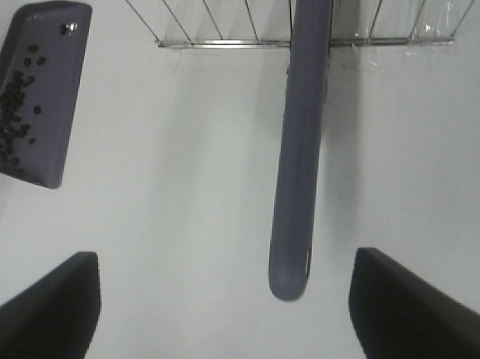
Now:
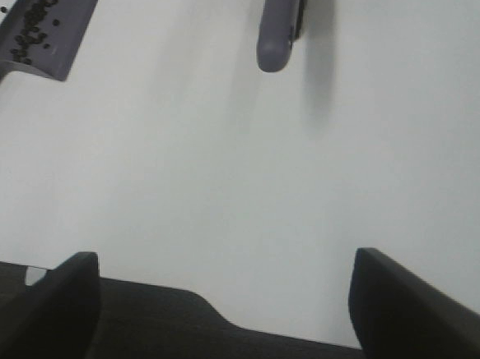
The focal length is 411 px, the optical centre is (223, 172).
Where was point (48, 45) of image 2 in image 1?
[34, 140]
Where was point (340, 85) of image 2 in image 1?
[365, 210]
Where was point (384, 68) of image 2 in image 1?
[417, 190]
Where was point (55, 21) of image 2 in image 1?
[36, 109]
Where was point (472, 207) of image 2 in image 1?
out of view
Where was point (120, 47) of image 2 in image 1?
[113, 145]
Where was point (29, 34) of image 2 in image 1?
[10, 124]
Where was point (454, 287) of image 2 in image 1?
out of view
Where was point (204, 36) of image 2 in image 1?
[207, 134]
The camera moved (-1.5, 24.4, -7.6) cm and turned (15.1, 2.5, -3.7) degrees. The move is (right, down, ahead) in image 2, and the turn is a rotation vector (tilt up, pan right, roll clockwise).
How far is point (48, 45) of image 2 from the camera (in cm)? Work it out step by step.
Match in image 1: (34, 140)
Lens distortion: small
With the camera's turn undone = (34, 140) rotated by (-15.1, -2.5, 3.7) degrees = (9, 236)
Disparity in y = 236 - 45 = 191 px
Pixels from centre = 236 - 172 = 64 px
Depth = (focal length × move down - pixels from centre × move ahead) / disparity = (411 × 24.4 - 64 × (-7.6)) / 191 = (10028.4 - (-486.4)) / 191 = 10514.8 / 191 = 55.1 cm
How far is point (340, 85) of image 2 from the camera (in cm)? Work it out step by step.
Match in image 1: (365, 210)
Lens distortion: small
With the camera's turn undone = (365, 210) rotated by (-15.1, -2.5, 3.7) degrees = (347, 333)
Disparity in y = 333 - 85 = 248 px
Pixels from centre = 333 - 172 = 161 px
Depth = (focal length × move down - pixels from centre × move ahead) / disparity = (411 × 24.4 - 161 × (-7.6)) / 248 = (10028.4 - (-1223.6)) / 248 = 11252 / 248 = 45.4 cm
